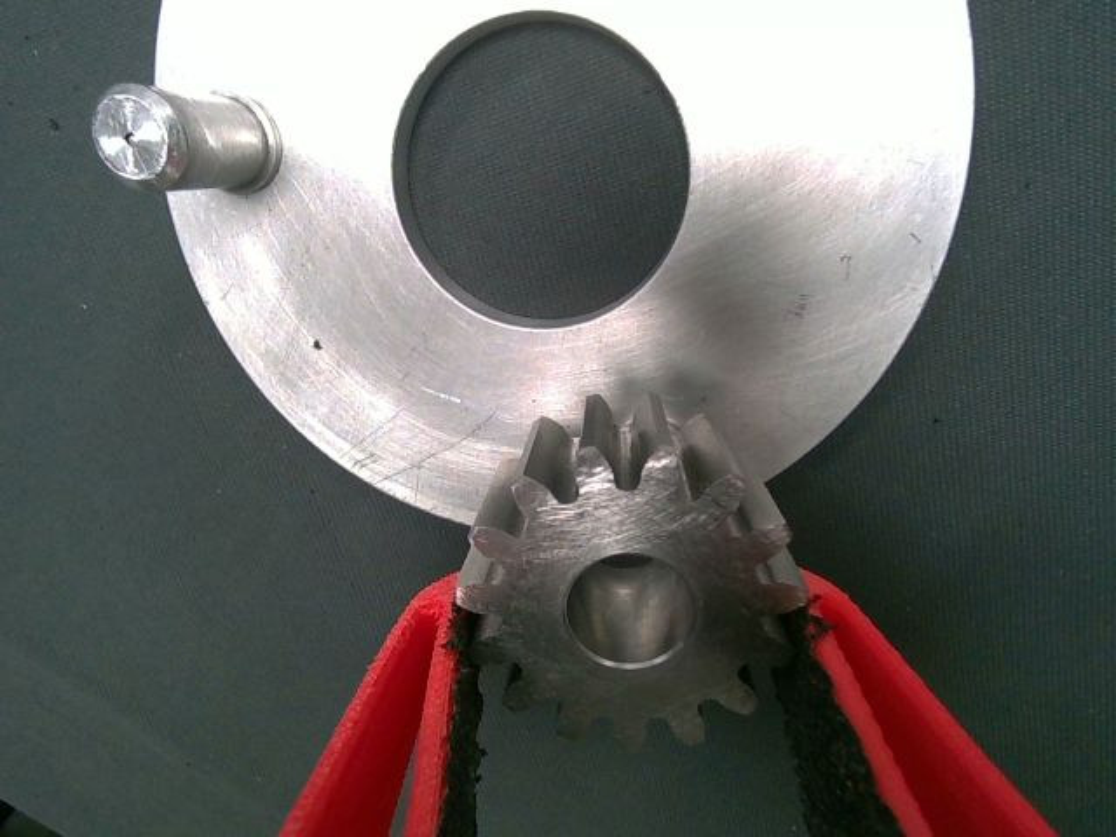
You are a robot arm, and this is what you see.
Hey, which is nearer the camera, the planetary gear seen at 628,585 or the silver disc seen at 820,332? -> Pretty sure it's the planetary gear.
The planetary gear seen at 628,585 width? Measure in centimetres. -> It measures about 4.0 centimetres.
